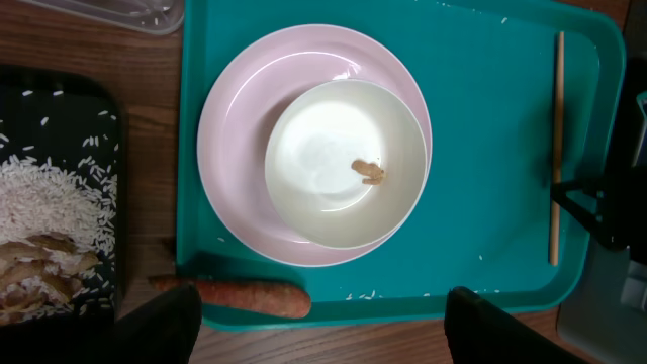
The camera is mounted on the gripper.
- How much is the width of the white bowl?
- 122 mm
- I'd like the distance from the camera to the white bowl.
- 269 mm
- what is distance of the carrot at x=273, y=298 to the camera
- 257 mm
